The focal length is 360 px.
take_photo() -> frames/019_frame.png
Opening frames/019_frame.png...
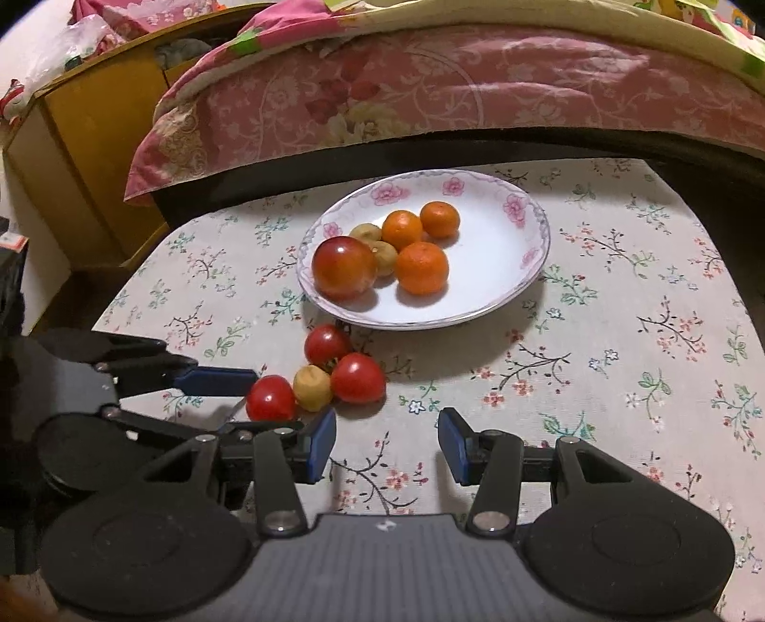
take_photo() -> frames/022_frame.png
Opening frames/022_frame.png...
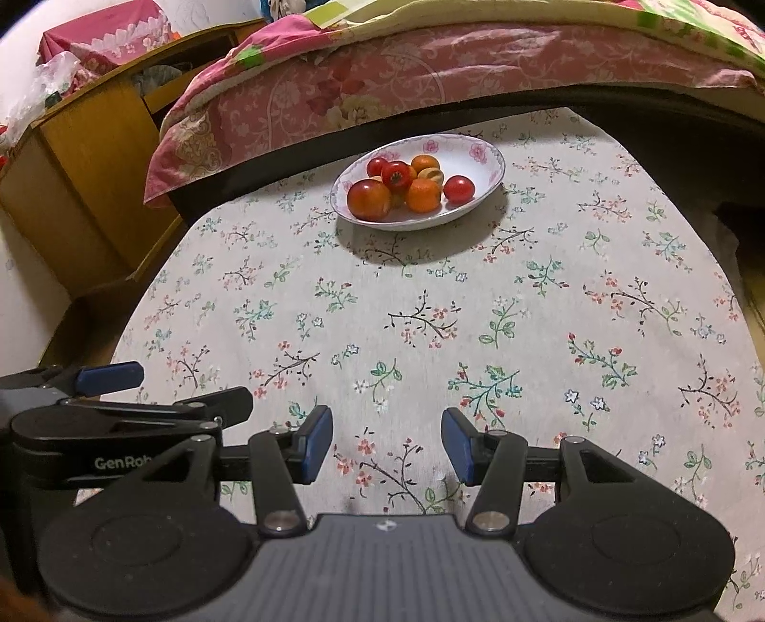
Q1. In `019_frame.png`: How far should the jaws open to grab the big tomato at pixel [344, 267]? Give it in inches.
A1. 1.7 inches

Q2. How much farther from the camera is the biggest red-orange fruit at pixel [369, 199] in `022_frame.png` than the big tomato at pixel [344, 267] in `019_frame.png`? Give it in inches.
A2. 3.6 inches

